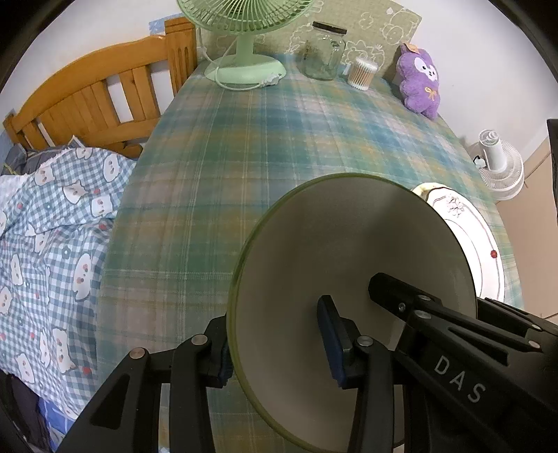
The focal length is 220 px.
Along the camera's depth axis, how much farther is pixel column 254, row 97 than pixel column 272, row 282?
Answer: 19.9 cm
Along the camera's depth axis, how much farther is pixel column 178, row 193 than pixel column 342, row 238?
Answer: 8.3 cm
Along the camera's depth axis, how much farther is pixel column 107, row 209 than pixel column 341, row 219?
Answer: 29.2 cm
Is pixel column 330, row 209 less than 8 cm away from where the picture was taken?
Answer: nope
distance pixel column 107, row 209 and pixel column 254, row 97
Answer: 43.7 cm
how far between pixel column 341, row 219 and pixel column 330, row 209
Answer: 1.1 cm
